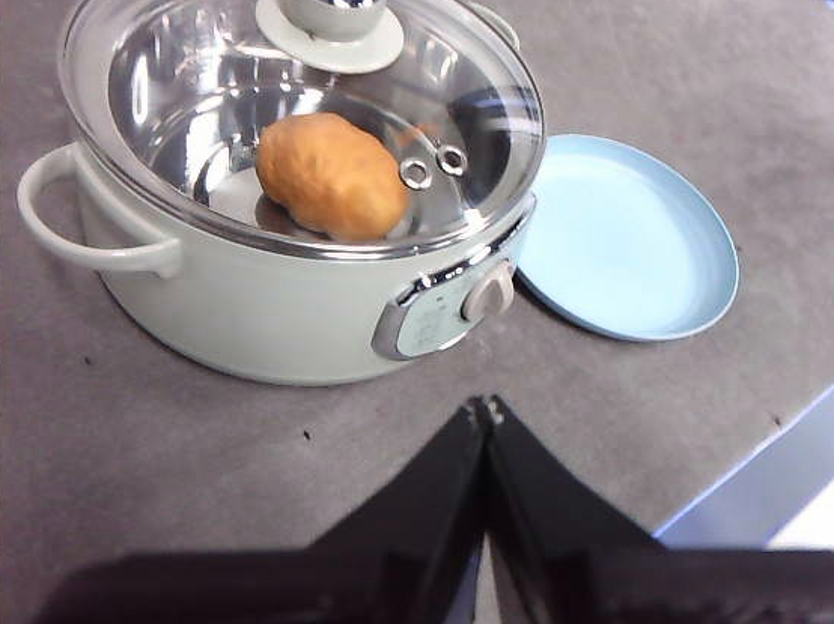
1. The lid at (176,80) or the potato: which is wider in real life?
The lid
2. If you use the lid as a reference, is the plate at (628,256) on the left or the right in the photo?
Right
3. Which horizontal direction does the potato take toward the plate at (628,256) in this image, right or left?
Right
